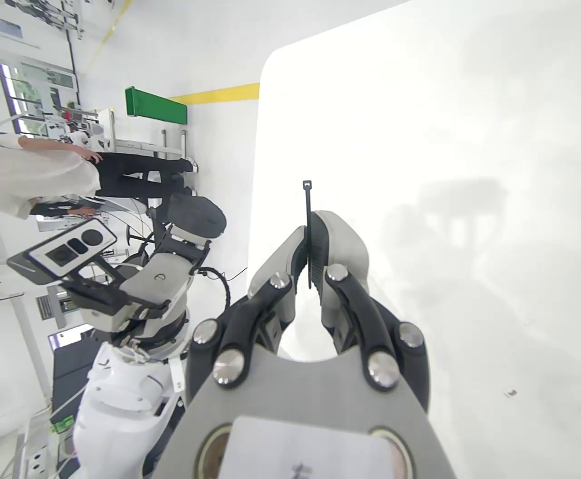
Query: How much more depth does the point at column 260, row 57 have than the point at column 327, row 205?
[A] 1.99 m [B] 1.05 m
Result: [B]
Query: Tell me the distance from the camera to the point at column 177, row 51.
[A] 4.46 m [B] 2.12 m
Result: [B]
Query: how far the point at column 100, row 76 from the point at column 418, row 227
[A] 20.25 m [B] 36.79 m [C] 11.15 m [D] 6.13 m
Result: [D]
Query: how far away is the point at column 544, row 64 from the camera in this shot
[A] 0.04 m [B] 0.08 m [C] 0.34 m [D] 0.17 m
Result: [D]
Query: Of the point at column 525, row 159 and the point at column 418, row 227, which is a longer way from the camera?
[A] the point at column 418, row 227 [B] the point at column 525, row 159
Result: [A]
